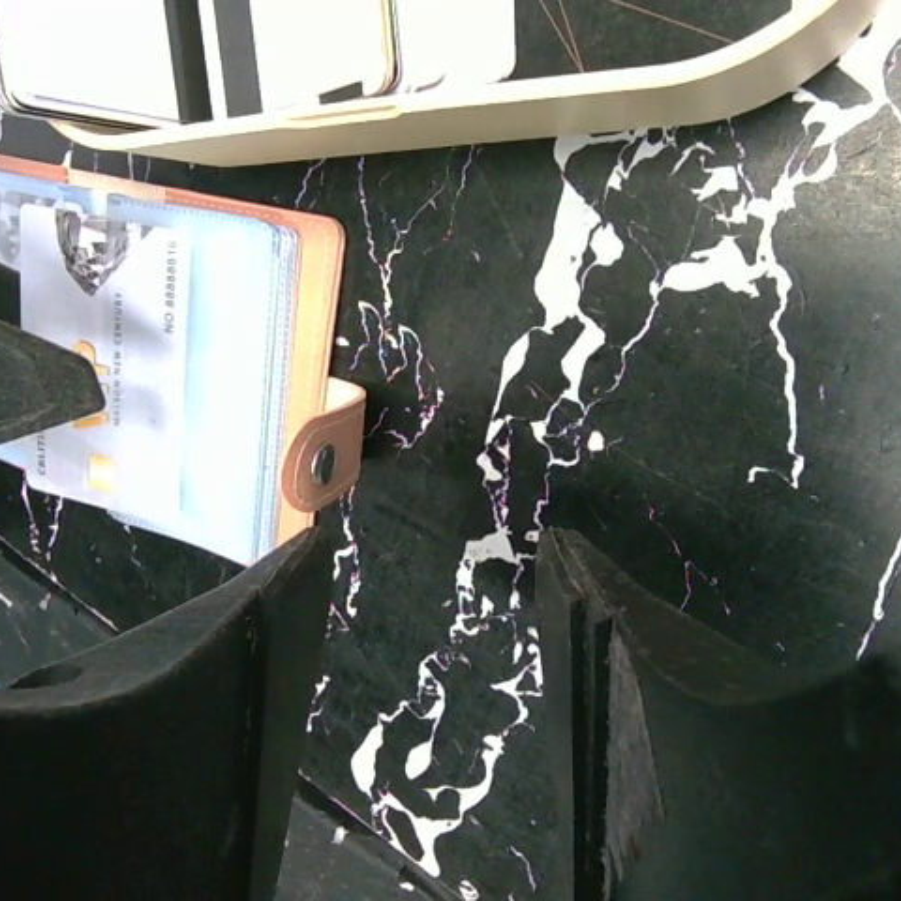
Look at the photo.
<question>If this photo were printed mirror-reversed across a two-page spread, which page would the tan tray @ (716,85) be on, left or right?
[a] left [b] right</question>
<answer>[a]</answer>
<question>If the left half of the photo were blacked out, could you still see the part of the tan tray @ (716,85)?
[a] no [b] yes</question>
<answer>[b]</answer>
